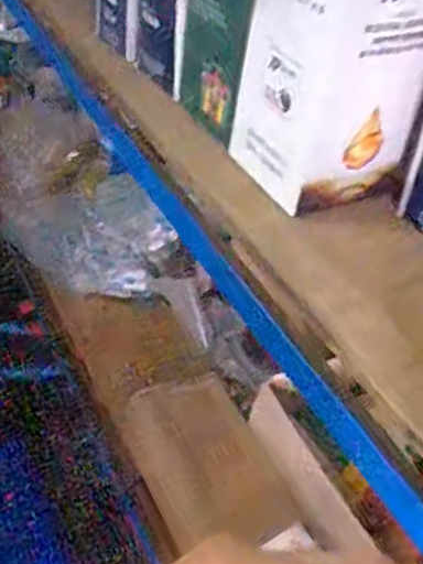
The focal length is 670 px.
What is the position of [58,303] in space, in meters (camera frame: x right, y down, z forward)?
(-0.276, 0.038, 1.200)

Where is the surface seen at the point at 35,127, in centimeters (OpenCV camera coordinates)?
(-37.1, -32.6, 136.5)

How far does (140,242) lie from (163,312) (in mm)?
145

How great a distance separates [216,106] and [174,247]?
587 millimetres

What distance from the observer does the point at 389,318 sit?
461mm

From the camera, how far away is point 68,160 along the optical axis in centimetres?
129.3

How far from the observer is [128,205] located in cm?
111.4

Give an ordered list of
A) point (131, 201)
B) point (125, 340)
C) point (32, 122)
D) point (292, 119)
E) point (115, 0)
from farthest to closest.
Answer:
point (32, 122)
point (125, 340)
point (131, 201)
point (115, 0)
point (292, 119)

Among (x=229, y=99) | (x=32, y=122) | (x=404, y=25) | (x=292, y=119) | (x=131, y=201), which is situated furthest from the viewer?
(x=32, y=122)

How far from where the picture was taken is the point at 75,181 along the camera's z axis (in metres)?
1.309

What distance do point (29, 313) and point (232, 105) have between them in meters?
0.782

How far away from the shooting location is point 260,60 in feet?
1.633

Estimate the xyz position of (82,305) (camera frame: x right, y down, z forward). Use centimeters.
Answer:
(-23.4, 4.2, 120.0)

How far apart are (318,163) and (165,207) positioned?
0.656 metres

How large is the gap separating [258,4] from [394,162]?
0.162 metres

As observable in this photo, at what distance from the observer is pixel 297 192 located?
504mm

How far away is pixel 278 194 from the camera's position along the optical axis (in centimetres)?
52.1

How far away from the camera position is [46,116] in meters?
1.365

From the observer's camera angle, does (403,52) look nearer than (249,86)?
Yes

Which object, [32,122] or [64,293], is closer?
[64,293]

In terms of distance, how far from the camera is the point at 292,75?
47.2 centimetres

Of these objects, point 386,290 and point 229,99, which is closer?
point 386,290

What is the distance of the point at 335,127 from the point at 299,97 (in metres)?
0.034
